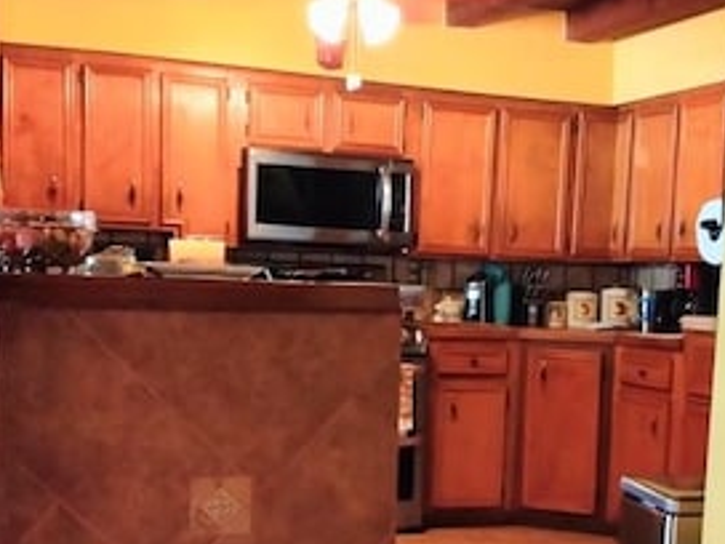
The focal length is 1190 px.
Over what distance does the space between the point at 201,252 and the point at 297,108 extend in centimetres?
218

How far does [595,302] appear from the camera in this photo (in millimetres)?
5472

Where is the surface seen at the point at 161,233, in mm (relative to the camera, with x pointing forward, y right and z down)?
(5095, -833, -153)

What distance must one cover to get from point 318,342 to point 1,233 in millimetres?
797

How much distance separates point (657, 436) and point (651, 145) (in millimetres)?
1400

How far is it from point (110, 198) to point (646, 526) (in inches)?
121

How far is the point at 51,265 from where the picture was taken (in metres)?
2.91

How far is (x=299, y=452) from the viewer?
282 centimetres

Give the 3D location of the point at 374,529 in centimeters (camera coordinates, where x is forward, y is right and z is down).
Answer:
(289, 3, 64)

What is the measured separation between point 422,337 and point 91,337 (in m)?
2.50

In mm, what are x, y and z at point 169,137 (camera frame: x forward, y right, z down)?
(5024, -782, -541)

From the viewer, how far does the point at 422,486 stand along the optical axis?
4988 mm

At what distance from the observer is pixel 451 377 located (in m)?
5.07

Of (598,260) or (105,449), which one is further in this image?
(598,260)

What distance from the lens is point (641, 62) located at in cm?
553

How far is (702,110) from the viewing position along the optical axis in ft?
16.6

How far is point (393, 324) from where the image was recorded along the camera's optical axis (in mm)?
2880

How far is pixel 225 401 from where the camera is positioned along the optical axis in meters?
2.75

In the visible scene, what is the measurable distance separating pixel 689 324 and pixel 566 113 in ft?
4.72

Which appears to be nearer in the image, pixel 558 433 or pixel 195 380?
pixel 195 380
